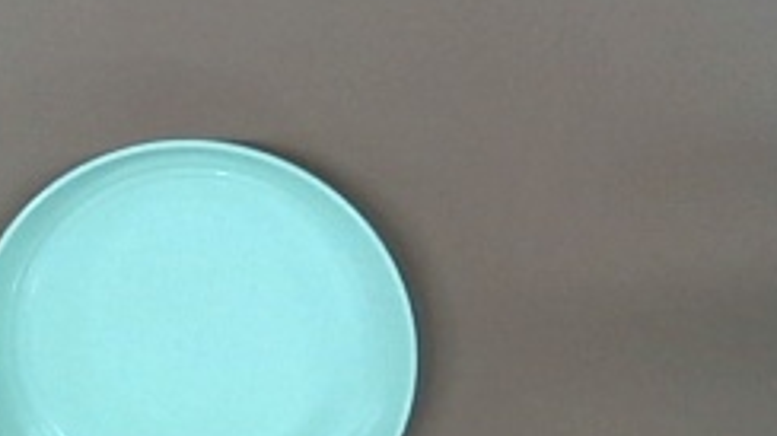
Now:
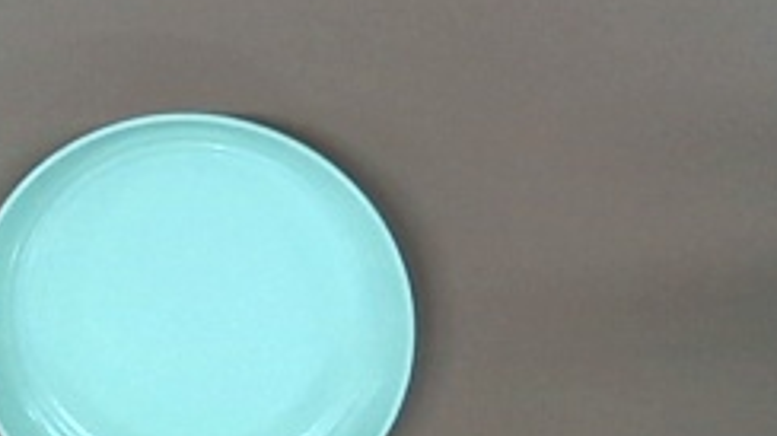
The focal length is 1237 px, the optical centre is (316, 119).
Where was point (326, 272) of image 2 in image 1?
[328, 298]
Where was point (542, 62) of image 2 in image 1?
[544, 88]
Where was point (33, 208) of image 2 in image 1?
[35, 234]
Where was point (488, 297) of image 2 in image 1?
[490, 323]
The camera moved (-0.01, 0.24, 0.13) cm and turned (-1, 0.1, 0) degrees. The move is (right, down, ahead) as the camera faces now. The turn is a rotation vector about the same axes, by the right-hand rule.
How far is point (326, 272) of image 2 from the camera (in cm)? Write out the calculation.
Same point in image 1: (328, 298)
Lens distortion: small
With the camera's turn undone = (328, 298) rotated by (1, -0.1, 0) degrees = (326, 276)
Parallax in y = 276 - 272 = 4 px, too small to triangulate
Depth by eye ≈ 55.6 cm
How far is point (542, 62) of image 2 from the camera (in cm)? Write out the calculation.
Same point in image 1: (544, 88)
Lens distortion: small
With the camera's turn undone = (544, 88) rotated by (1, -0.1, 0) degrees = (542, 66)
Parallax in y = 66 - 62 = 4 px, too small to triangulate
Depth by eye ≈ 54.4 cm
